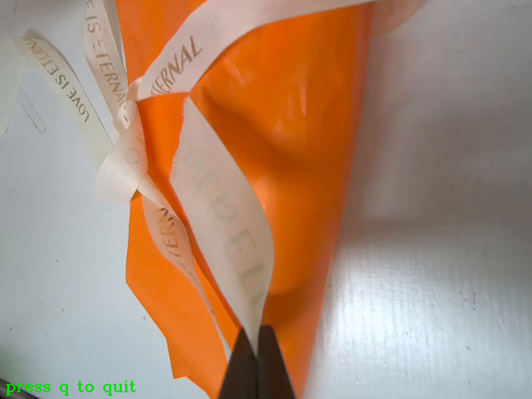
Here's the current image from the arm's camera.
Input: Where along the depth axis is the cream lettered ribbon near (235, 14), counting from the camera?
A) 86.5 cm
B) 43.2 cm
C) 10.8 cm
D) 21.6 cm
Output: C
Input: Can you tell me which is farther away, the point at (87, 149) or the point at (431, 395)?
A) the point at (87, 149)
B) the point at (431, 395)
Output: A
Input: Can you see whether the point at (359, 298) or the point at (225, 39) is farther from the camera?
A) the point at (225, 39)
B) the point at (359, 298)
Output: B
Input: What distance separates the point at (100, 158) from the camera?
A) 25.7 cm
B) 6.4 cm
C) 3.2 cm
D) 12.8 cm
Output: A
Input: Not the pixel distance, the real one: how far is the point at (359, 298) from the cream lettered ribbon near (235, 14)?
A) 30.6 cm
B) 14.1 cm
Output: B
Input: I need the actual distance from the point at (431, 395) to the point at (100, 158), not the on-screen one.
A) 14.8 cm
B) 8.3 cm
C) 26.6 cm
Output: C
